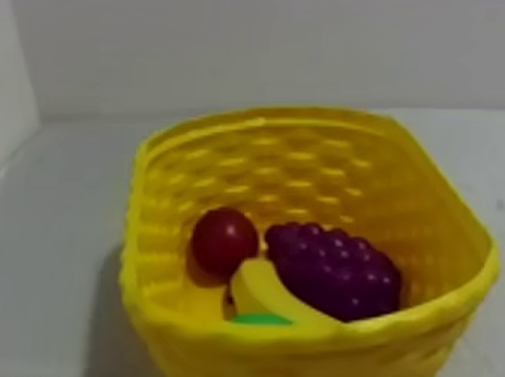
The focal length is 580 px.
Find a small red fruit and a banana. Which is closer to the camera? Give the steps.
Small red fruit: pixel (224, 240), depth ≈ 41.5 cm
Banana: pixel (268, 293), depth ≈ 36.3 cm
Depths: 36.3 < 41.5
Closer: banana
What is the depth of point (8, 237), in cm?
53.9
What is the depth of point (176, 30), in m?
0.647
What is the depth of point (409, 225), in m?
0.375
